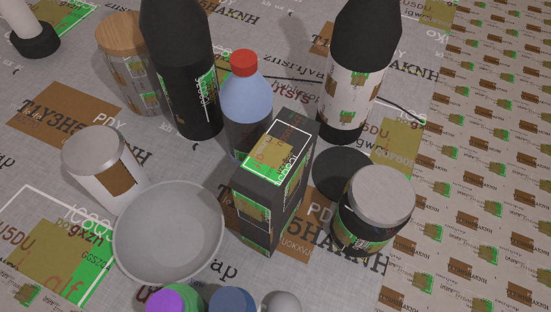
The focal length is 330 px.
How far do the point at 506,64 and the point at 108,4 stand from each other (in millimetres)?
1782

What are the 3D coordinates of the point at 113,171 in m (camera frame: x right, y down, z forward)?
(-0.174, 0.017, 0.353)

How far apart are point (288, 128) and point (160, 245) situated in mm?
237

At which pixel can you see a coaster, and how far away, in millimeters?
(336, 169), 481 millimeters

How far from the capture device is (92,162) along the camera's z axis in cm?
34.2

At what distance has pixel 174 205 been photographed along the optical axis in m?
0.435

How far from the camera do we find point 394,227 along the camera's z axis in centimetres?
33.3

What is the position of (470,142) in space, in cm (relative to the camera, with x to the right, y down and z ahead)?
(81.8, -5.6, 137.8)

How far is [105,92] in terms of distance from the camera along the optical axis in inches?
21.91

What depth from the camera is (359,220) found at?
0.336 meters

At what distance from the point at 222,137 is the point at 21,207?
286 millimetres

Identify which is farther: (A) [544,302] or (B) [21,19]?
(A) [544,302]

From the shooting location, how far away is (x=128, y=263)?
375 mm

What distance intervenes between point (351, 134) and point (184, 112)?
24.2 cm

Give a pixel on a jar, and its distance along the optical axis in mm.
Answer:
(371, 210), 324 mm

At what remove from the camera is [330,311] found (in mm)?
383

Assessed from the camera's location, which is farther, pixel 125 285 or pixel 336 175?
pixel 336 175

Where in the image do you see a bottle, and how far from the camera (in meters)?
[245,104], 0.374 meters

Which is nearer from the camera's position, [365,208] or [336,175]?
[365,208]

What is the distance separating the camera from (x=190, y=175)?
1.561ft
